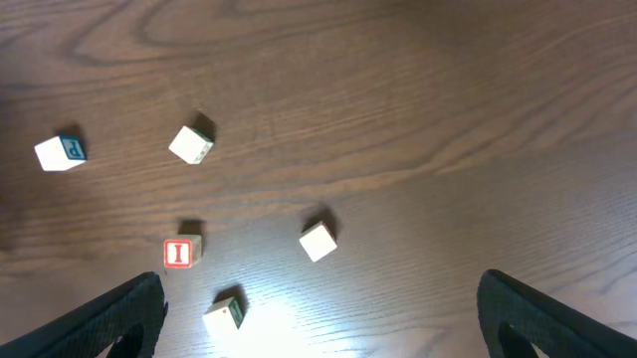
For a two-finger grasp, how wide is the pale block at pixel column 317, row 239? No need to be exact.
Around 3 cm across.

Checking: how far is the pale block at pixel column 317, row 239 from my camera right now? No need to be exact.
Roughly 35 cm from the viewpoint.

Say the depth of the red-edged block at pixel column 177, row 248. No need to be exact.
That's 35 cm.

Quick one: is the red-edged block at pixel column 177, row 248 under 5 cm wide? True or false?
True

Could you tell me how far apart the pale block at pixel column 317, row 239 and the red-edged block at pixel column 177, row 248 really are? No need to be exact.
About 15 cm.

